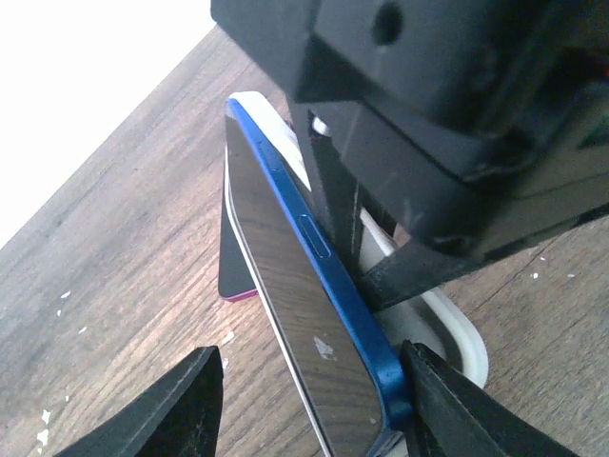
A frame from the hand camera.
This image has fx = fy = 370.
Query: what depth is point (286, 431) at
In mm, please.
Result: 199
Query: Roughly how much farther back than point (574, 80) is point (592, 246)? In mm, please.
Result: 139
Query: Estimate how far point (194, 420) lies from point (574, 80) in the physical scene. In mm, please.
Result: 81
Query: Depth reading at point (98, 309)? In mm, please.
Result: 347
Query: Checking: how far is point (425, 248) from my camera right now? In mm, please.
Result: 64
